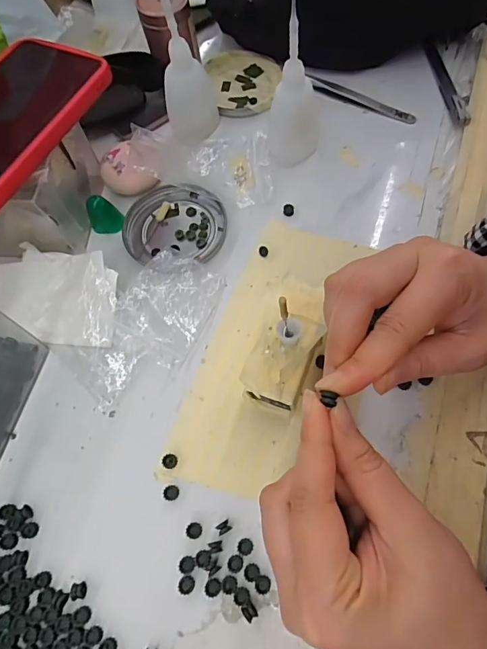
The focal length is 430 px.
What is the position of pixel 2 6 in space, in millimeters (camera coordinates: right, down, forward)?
(-203, -273, 376)

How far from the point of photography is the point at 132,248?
33.8cm

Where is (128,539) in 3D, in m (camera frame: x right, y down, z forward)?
(-0.066, 0.125, 0.264)

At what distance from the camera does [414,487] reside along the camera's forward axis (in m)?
0.255

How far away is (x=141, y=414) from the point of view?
290mm

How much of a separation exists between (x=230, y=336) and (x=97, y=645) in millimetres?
187

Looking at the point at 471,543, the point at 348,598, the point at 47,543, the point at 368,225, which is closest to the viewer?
the point at 348,598

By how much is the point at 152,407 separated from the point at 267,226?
6.29 inches

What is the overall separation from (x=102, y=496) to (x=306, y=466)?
0.525 ft

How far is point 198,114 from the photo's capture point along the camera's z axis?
1.174 feet

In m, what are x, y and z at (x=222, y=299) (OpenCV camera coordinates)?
(-0.013, -0.020, 0.317)

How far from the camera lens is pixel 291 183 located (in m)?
0.349

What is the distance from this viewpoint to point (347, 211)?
1.110ft

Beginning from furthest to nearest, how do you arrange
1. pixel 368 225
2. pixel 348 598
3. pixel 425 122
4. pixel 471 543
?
1. pixel 425 122
2. pixel 368 225
3. pixel 471 543
4. pixel 348 598

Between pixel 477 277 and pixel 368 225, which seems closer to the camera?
pixel 477 277

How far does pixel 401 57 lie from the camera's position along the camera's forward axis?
387 millimetres

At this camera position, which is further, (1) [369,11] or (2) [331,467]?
(1) [369,11]

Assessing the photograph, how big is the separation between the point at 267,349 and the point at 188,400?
67 mm

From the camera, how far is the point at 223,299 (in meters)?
0.317

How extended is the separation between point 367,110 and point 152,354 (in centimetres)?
28.6

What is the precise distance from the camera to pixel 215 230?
0.341m

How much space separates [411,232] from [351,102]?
5.76 inches

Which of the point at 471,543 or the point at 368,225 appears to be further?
the point at 368,225
